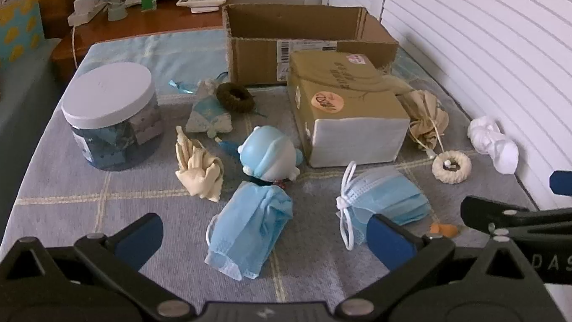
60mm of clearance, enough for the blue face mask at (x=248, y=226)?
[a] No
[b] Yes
b
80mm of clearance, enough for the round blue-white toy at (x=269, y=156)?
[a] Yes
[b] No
a
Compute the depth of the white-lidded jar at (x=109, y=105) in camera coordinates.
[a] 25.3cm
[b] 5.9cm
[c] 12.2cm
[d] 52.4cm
a
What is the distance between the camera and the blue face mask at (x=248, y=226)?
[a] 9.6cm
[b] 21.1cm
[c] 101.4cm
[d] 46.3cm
b
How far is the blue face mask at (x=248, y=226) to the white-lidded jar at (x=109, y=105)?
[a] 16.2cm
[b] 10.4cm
a
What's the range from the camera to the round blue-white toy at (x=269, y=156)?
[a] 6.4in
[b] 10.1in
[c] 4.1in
b
